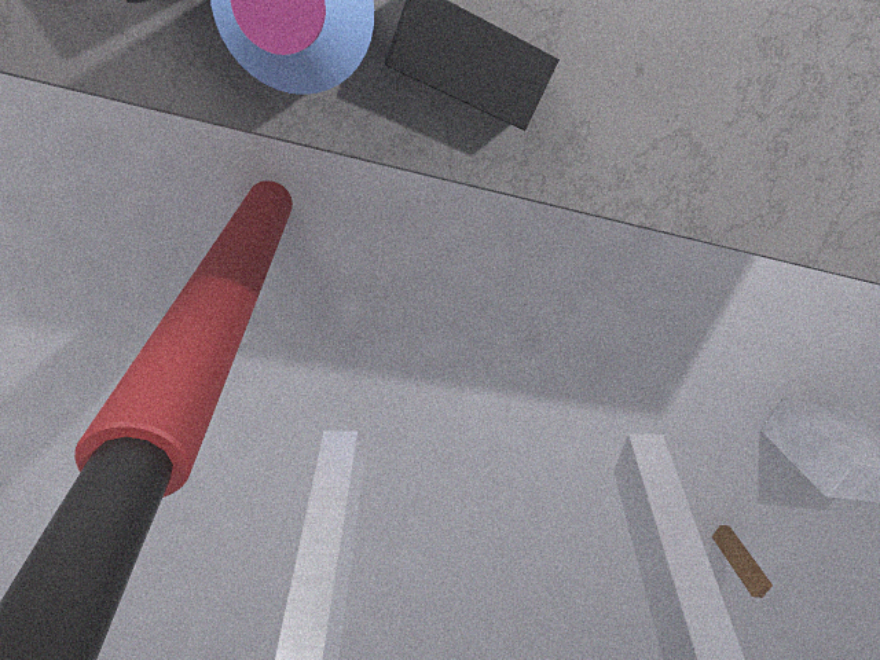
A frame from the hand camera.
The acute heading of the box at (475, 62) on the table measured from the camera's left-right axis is 24°.
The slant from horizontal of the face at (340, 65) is 59°.
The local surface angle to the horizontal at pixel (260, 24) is 0°.
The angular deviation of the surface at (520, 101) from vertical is 90°.
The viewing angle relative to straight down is 31°.
